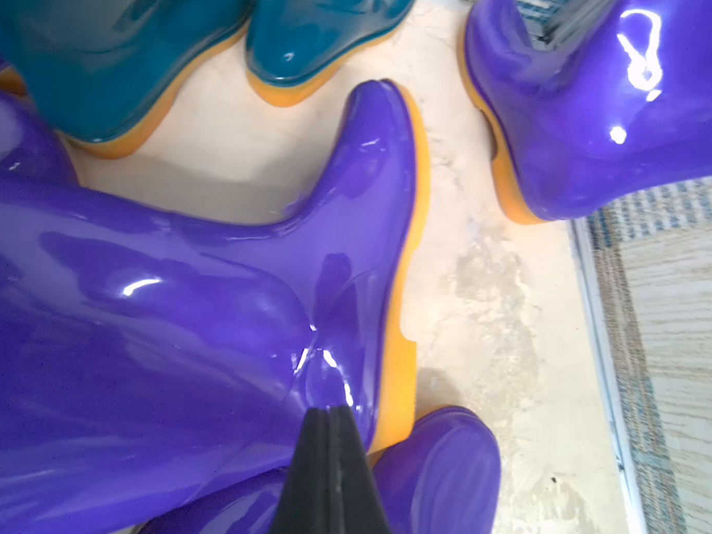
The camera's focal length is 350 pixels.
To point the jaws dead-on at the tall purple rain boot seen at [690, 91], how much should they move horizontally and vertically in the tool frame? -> 22.4 cm to the right, then 6.5 cm up
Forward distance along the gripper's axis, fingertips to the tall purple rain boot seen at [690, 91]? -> 17.0 cm
